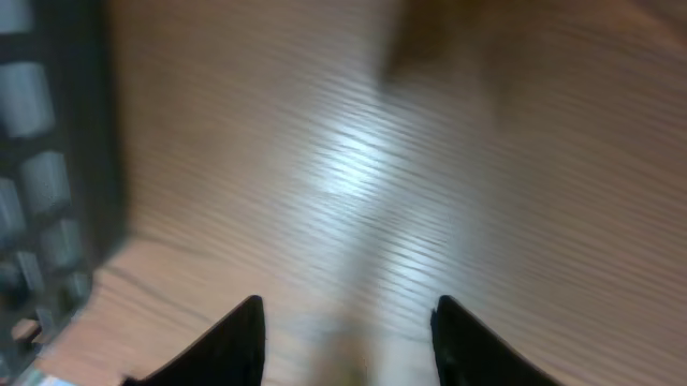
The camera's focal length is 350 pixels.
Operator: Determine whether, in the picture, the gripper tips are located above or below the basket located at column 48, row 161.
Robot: below
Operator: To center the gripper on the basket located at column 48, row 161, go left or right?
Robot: left
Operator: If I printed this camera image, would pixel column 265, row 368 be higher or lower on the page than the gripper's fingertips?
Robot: lower
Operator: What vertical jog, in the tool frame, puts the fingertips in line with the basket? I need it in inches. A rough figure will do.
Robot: up by 1
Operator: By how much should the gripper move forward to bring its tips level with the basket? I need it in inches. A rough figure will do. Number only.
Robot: 2
